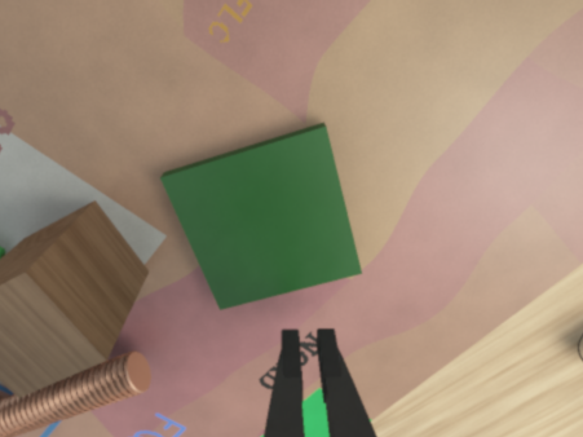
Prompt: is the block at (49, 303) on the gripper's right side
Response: No

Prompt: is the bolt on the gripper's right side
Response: No

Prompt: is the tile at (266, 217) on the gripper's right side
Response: No

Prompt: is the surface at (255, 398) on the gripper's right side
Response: No

